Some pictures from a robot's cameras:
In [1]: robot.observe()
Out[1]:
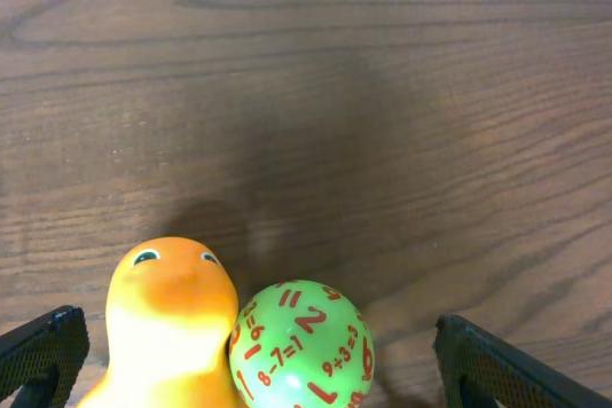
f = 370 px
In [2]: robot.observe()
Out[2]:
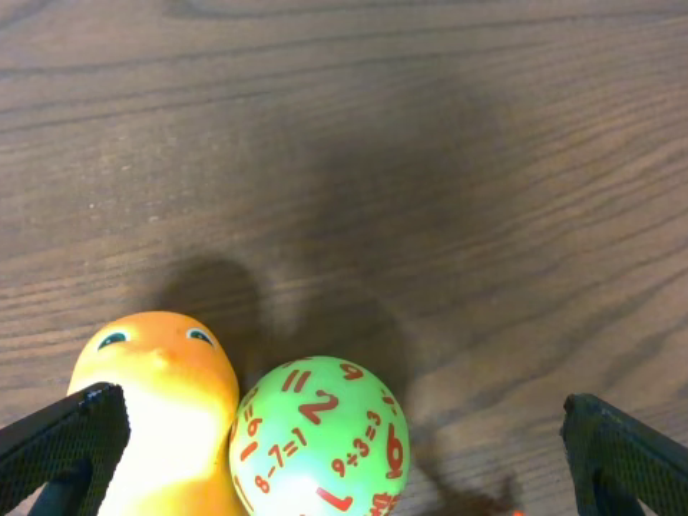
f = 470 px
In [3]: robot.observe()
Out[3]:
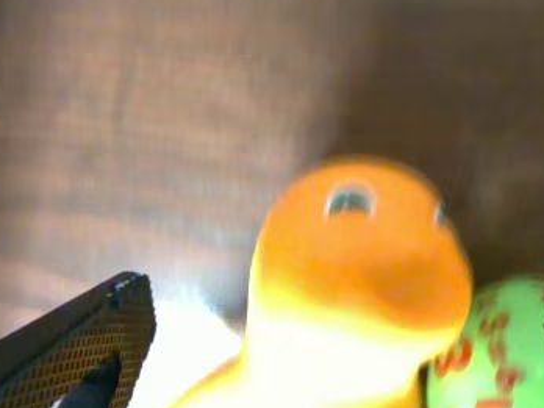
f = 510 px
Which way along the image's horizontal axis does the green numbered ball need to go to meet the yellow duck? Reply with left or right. Left.
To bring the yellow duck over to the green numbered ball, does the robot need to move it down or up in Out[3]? Down.
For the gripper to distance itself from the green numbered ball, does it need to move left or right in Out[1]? Left.
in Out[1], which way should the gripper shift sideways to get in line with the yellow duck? Left.
